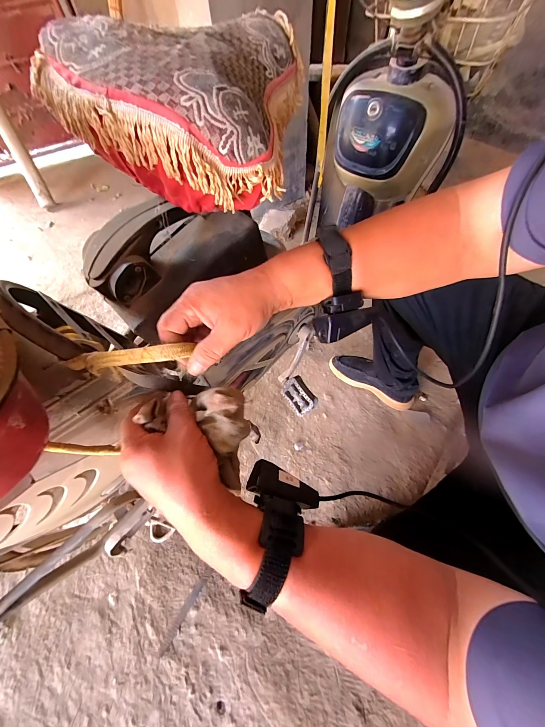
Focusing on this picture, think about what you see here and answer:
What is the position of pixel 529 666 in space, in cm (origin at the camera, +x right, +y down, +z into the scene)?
(13.8, 16.3, 14.9)

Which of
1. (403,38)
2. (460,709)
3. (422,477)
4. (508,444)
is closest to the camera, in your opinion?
(460,709)

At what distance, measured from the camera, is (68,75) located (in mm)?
220

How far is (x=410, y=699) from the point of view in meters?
0.180

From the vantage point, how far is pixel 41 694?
0.552 m

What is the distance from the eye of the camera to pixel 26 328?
0.264 m

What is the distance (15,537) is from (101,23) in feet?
1.664

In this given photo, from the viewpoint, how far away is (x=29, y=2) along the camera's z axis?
1.580m

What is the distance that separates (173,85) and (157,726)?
962 mm

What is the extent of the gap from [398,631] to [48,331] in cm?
38.1

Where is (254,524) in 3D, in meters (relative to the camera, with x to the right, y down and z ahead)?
(-0.015, 0.134, 0.230)

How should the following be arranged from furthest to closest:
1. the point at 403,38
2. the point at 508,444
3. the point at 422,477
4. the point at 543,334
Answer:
the point at 422,477, the point at 403,38, the point at 543,334, the point at 508,444

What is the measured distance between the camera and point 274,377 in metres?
0.928

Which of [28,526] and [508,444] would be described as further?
[28,526]

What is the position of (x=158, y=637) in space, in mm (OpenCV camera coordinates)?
(-246, 589, 593)

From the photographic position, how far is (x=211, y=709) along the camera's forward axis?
536mm

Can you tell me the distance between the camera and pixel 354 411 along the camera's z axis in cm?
84.6

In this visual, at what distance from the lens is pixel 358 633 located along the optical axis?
0.630 ft

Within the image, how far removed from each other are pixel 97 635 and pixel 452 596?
0.769 metres

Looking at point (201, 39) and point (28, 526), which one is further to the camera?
point (28, 526)

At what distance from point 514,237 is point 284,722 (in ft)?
2.809

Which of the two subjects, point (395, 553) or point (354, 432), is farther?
point (354, 432)

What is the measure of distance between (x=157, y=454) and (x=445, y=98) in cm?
78.2
